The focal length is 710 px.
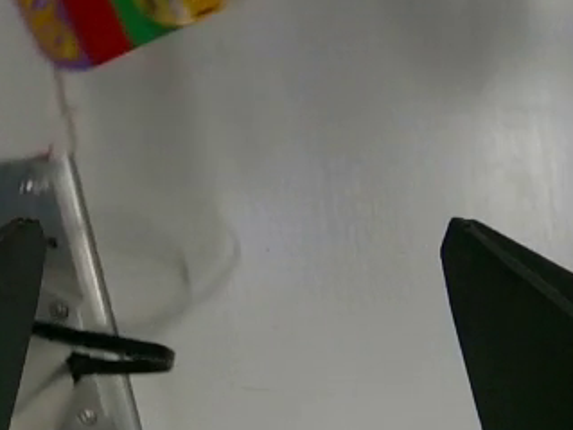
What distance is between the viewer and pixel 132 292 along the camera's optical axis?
340mm

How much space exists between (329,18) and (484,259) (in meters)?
0.168

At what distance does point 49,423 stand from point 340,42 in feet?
0.703

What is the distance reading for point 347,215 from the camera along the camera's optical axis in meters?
0.303

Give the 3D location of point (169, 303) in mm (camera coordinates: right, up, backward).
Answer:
(-55, -41, -337)

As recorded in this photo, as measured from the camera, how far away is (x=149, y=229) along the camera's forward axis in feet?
1.065

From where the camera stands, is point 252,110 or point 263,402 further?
point 263,402

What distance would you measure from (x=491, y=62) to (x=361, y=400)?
0.537 feet

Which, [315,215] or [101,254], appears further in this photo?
[101,254]

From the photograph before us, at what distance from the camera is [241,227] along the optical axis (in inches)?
12.40

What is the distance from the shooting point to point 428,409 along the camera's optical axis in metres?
0.331

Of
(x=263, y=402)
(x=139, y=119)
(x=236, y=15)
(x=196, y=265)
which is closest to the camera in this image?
(x=236, y=15)

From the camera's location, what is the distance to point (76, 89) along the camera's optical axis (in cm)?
30.6

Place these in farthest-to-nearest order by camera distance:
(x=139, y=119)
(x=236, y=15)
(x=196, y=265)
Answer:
1. (x=196, y=265)
2. (x=139, y=119)
3. (x=236, y=15)

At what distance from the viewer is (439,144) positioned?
0.284 meters

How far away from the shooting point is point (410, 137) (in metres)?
0.285

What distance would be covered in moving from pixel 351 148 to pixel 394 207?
0.031 metres

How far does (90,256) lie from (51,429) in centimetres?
8.0

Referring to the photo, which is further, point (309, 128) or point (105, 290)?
point (105, 290)

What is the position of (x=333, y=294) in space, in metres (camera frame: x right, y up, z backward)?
(0.020, -0.034, -0.319)

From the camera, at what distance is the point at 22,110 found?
312 millimetres

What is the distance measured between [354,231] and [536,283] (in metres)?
0.195

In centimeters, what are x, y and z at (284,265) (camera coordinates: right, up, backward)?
(-0.1, -2.2, -31.8)
